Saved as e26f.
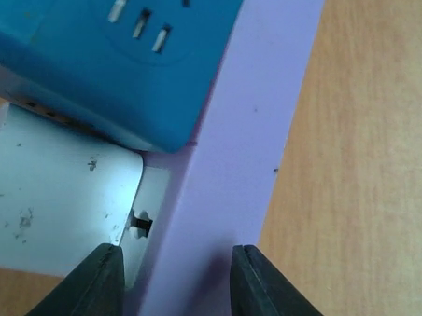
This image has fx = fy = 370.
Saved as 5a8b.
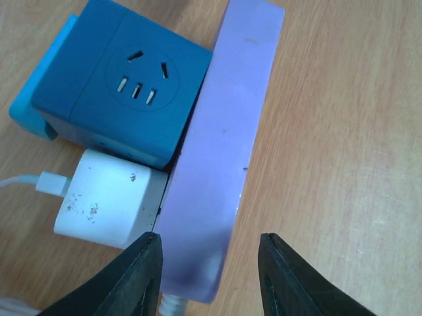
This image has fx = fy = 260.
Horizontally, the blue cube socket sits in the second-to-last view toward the left.
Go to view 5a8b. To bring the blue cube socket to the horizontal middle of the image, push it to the right.
